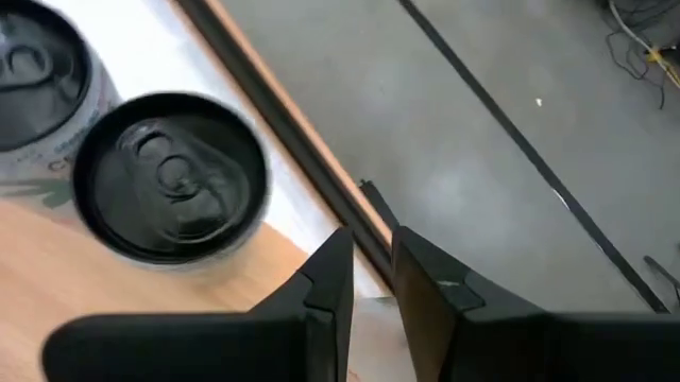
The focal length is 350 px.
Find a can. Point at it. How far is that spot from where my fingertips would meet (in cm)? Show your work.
Where the fingertips would meet: pixel (371, 250), depth ~ 10.9 cm
Can: pixel (171, 176), depth ~ 10.2 cm
Forward = object depth - fingertip depth = 10.2 - 10.9 = -0.7 cm
Right of the fingertips ~ -6.0 cm
Down from the fingertips ~ -2.3 cm
Total distance = sqrt(forward**2 + right**2 + down**2) = sqrt((-0.7)**2 + (-6.0)**2 + (-2.3)**2) = 6.5 cm
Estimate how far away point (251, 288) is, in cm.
24.2
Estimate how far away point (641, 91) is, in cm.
194.9
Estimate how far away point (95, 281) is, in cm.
21.7
